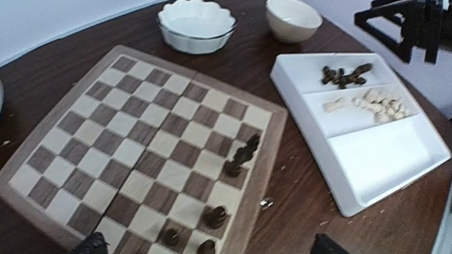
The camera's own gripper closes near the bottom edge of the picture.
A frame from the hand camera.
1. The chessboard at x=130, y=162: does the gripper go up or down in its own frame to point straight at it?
down
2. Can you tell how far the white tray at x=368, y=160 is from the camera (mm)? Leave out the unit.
358
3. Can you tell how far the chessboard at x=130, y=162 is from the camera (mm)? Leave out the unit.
287
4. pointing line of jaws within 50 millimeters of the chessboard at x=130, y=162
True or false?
false
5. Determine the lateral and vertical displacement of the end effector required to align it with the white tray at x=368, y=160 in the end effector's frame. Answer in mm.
246 right, 128 down
